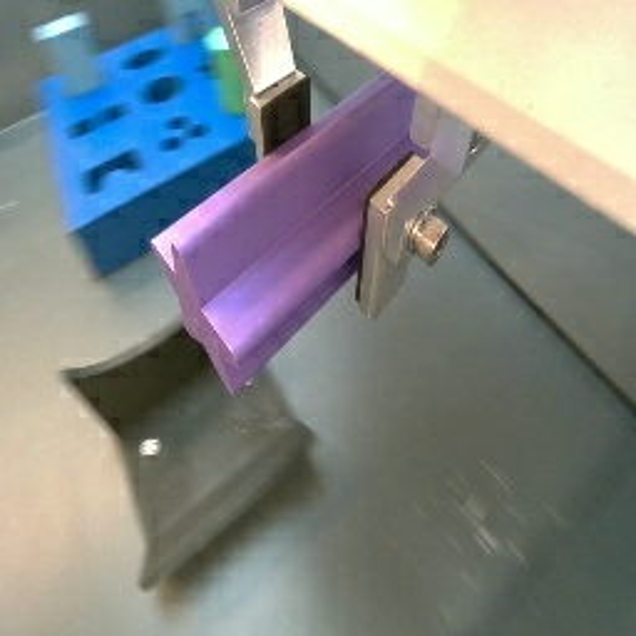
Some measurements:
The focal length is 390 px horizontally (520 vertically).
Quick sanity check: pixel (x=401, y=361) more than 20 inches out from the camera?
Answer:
no
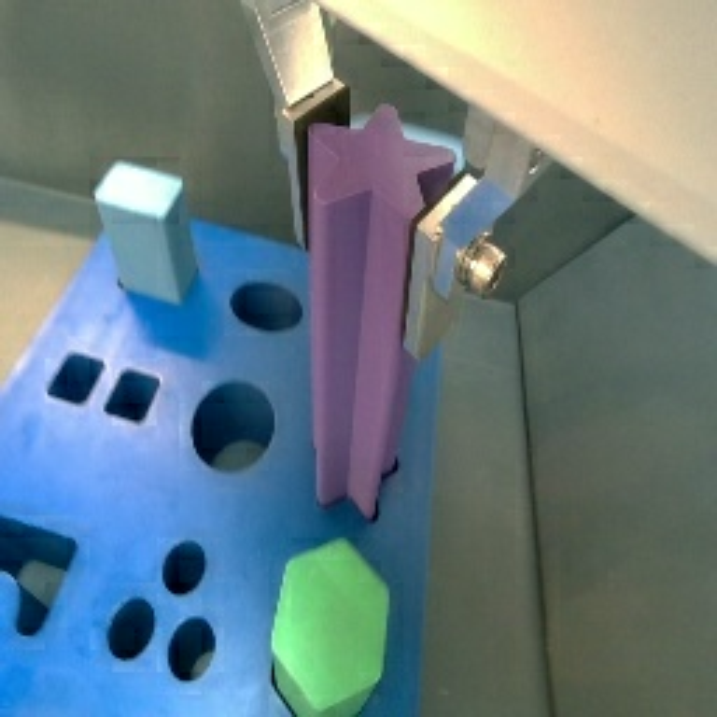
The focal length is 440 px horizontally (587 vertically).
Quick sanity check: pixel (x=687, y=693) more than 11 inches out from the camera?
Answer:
no
